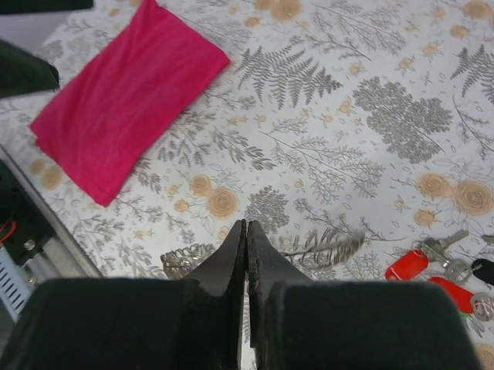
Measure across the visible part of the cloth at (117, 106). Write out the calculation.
Real span ~ 29.0 cm
Edges: (64, 170), (186, 26)
Span in pixels = sqrt((186 - 64)**2 + (170 - 26)**2) = 189 px
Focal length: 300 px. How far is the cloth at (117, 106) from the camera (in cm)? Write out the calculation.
Depth = focal length * real span / span in pixels = 300 * 29.0 / 189 = 46.0 cm
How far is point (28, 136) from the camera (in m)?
0.513
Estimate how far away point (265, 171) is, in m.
0.393
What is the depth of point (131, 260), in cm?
40.2
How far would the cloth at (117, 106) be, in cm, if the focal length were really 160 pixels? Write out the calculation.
Depth = focal length * real span / span in pixels = 160 * 29.0 / 189 = 24.6 cm
